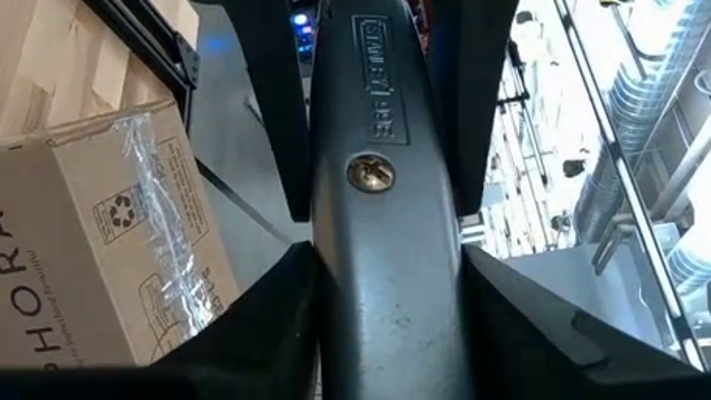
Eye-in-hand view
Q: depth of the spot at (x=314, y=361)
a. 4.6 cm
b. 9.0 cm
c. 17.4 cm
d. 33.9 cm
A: b. 9.0 cm
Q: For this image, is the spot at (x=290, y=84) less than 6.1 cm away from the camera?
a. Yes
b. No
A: b. No
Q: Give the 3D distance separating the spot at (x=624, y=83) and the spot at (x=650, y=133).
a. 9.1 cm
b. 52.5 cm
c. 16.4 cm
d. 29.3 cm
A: b. 52.5 cm
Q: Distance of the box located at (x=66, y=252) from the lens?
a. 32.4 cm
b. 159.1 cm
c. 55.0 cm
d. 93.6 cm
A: a. 32.4 cm
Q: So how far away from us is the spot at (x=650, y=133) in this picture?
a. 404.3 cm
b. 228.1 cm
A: a. 404.3 cm
